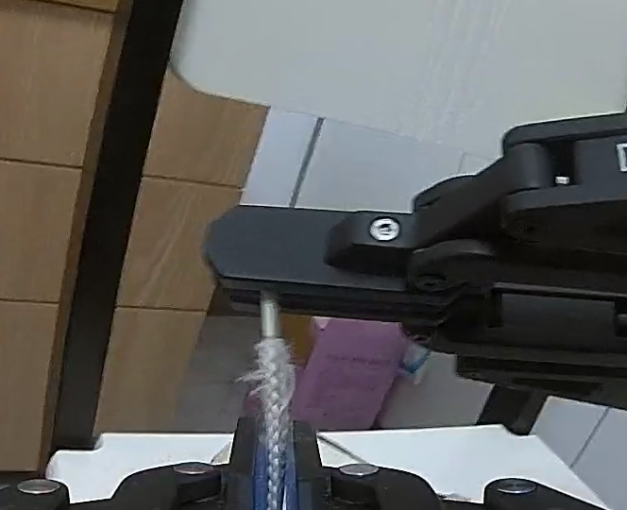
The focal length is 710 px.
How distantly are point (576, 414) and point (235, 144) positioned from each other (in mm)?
455

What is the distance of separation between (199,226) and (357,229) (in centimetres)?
57.4

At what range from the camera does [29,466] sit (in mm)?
746

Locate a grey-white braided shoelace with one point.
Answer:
(271, 392)

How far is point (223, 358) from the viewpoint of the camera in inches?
46.75

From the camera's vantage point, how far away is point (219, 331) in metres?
1.250

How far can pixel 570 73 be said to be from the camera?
396mm

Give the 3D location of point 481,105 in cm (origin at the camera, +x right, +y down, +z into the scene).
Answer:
(9.2, -8.2, 37.6)

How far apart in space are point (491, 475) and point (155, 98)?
1.007ft

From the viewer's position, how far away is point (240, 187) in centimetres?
69.7

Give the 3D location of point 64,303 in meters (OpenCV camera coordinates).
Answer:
(-0.118, 0.023, 0.323)

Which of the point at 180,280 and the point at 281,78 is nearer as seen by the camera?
the point at 281,78

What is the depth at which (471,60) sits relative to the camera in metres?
0.364

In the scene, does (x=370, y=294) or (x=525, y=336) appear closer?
(x=370, y=294)

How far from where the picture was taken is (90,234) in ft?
0.997

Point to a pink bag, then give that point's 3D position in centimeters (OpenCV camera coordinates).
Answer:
[349,382], at (4.8, 16.8, 92.2)

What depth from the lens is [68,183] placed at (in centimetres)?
61.3

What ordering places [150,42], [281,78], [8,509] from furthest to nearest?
[281,78]
[150,42]
[8,509]

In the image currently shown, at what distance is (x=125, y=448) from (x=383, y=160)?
77.4 cm
